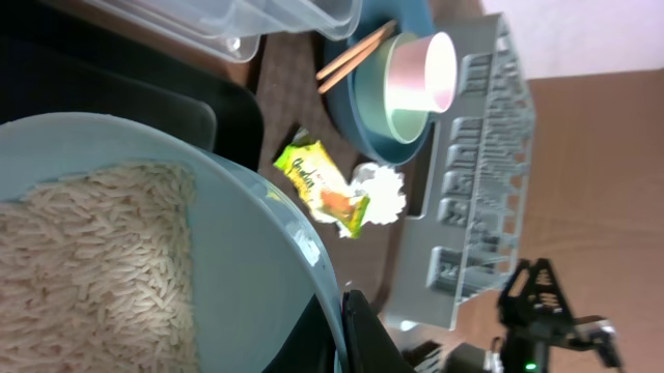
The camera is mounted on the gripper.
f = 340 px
Prompt: How far back from the lens is pixel [602, 296], in centimeters? No need to be exact.
Response: 83 cm

Prompt: How far back from the lens is pixel [40, 83], in centimeters? No need to be exact.
Response: 17 cm

Prompt: How far back from the lens is pixel [150, 245], in centimeters? No need to be exact.
Response: 13 cm

Prompt: How far back from the lens is pixel [414, 125], in centimeters? No need to be exact.
Response: 42 cm

Prompt: How far back from the lens is pixel [260, 341], in centimeters? No need to be exact.
Response: 13 cm

Prompt: How far back from the lens is pixel [11, 109], in centimeters? No need to be exact.
Response: 16 cm

Prompt: For this image, determine the depth of pixel [176, 28]. (in centimeters) No need to be exact.
Response: 21 cm

